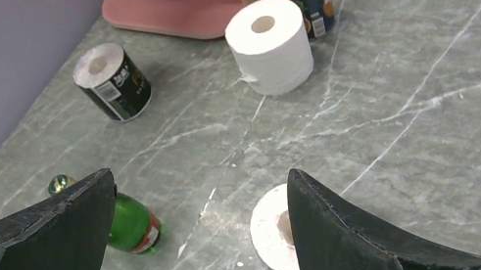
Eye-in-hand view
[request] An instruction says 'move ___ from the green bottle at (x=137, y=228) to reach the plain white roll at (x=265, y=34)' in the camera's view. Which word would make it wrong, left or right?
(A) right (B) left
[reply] B
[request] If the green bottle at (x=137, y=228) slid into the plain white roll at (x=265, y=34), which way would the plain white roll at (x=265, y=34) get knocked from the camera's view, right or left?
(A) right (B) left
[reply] A
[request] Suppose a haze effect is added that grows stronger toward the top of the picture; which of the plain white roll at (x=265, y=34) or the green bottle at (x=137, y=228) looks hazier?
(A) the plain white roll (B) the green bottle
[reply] A
